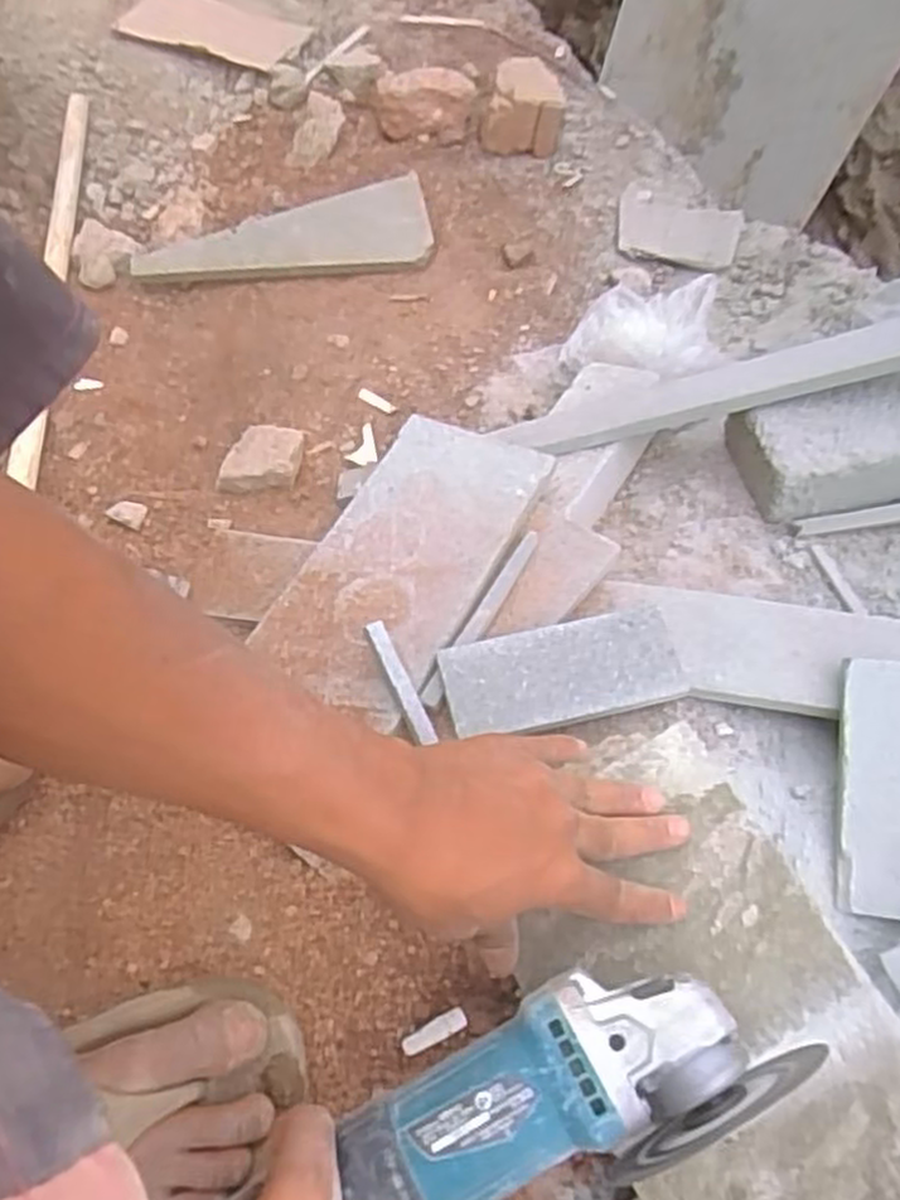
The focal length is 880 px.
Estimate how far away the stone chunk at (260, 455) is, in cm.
73.6
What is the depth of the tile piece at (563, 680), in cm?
56.1
